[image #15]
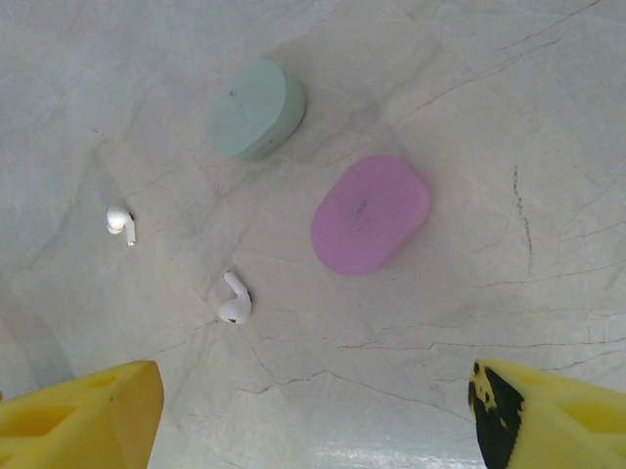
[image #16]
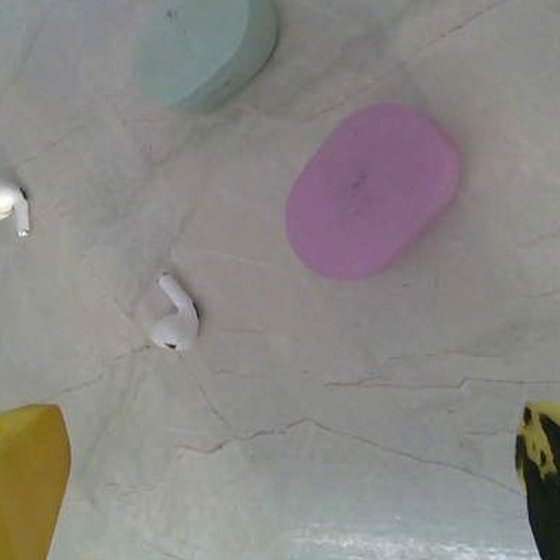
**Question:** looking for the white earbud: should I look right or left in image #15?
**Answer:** left

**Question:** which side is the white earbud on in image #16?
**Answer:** left

